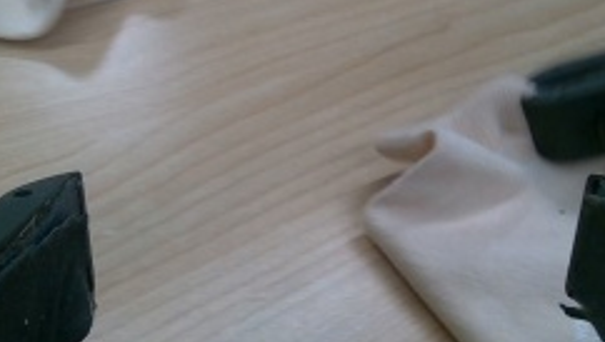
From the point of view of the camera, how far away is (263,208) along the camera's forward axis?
163 mm

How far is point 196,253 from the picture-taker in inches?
5.87

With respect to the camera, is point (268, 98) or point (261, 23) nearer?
point (268, 98)

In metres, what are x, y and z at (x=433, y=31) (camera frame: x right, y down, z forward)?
(0.056, -0.060, 0.238)

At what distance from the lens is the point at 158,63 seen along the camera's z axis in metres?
0.198

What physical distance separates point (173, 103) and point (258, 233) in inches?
2.34

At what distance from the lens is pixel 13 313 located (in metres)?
0.068

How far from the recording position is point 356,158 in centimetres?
18.2

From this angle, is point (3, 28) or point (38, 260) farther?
point (3, 28)

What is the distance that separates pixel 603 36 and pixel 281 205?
0.611 feet

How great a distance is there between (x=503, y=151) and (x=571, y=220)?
2.9 centimetres

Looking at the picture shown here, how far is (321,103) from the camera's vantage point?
0.647 ft

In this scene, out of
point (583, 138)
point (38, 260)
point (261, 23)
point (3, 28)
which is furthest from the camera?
point (261, 23)

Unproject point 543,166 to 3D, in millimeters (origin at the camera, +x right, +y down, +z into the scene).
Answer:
(76, -1, 176)

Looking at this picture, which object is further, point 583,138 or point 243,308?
point 583,138

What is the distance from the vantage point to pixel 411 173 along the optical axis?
16.2 cm

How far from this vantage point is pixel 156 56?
20.0 centimetres

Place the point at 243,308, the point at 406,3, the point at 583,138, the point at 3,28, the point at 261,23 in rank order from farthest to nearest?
the point at 406,3
the point at 261,23
the point at 3,28
the point at 583,138
the point at 243,308

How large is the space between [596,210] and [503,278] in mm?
63

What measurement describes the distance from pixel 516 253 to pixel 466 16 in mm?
135

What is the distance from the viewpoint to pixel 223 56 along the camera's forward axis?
20.6cm

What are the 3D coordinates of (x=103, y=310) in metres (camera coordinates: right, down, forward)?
(-0.051, 0.036, 0.134)
